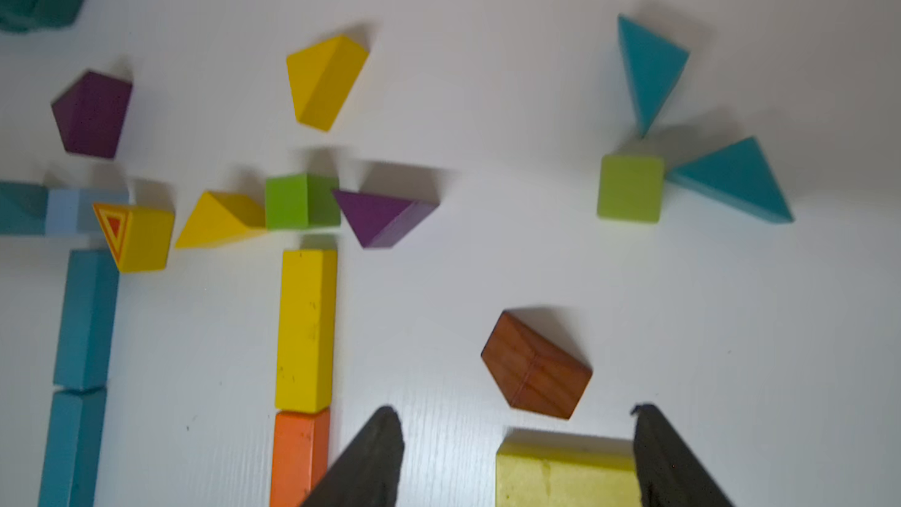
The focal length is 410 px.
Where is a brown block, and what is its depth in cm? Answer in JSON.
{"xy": [540, 379], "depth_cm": 20.7}
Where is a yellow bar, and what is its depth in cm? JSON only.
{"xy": [307, 266], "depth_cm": 25.3}
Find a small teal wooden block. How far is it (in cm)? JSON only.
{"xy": [78, 409], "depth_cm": 28.3}
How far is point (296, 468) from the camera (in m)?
0.24
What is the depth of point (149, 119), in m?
0.31
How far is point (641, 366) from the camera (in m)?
0.22
